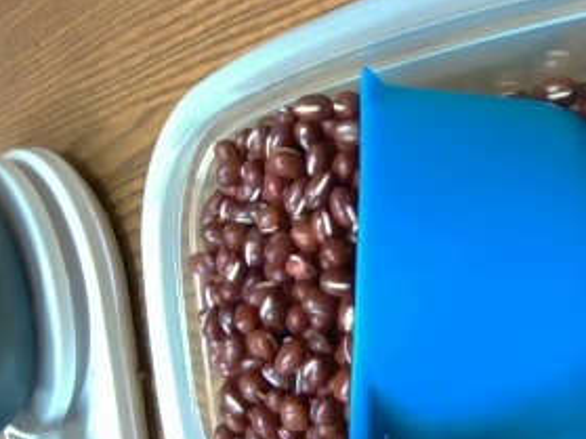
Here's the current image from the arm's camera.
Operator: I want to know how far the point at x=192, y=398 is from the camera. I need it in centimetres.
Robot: 17.0
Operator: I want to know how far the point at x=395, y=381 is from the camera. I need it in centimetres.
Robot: 8.6
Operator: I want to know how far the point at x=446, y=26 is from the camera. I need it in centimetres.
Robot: 10.6
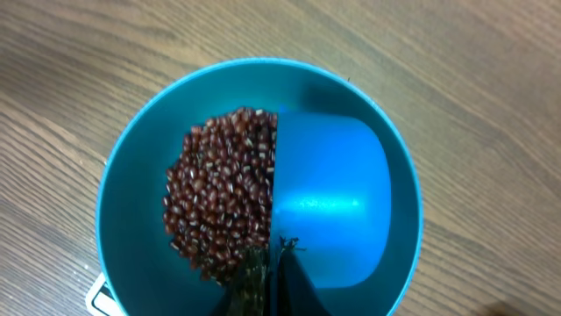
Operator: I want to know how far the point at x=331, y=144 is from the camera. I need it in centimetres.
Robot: 10.9
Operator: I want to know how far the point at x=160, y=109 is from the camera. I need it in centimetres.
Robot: 14.7
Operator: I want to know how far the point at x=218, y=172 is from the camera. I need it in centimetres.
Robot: 18.2
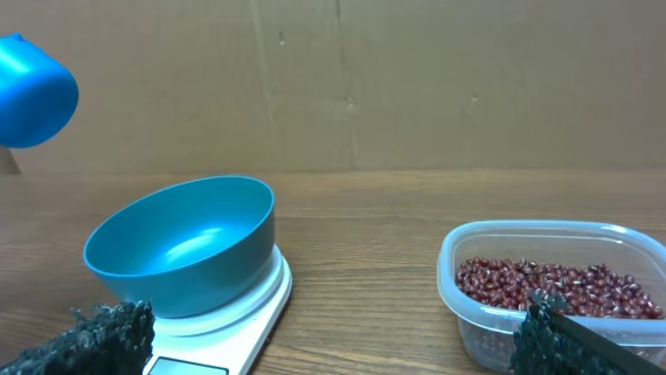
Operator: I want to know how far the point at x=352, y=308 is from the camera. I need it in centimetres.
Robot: 35.7
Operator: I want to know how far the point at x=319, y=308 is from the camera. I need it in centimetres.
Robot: 36.3
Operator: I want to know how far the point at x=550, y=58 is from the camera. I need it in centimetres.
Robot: 50.3
